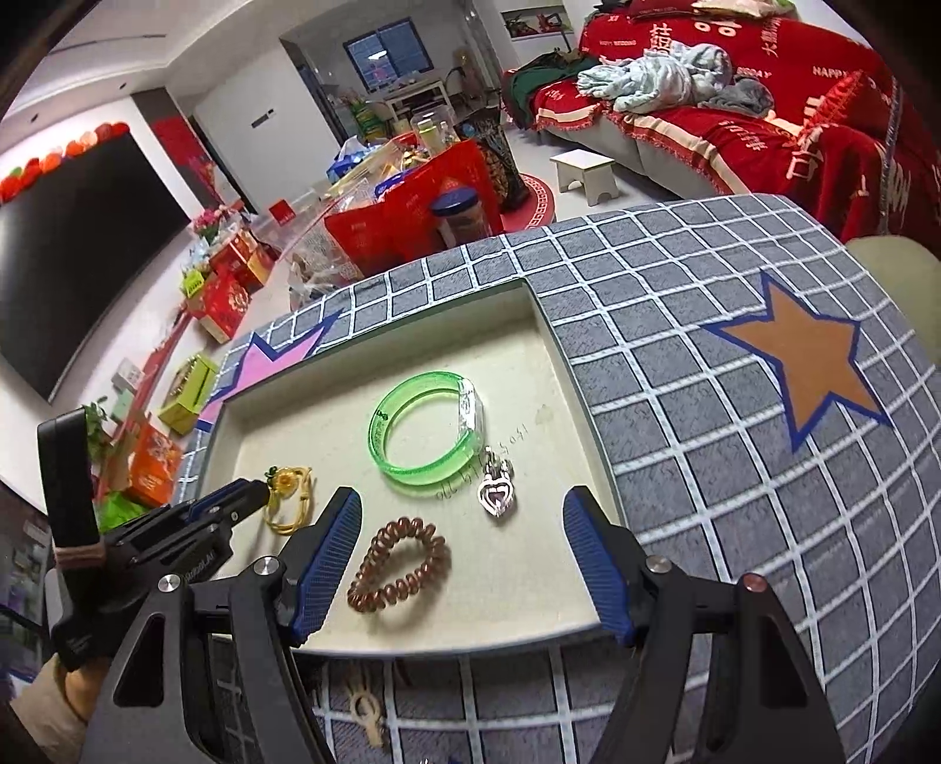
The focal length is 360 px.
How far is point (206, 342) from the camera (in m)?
1.819
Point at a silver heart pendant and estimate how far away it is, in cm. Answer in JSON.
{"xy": [494, 494], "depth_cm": 18.4}
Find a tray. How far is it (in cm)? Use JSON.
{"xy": [514, 587], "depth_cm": 15.6}
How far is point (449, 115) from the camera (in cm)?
84.9
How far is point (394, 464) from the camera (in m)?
0.221
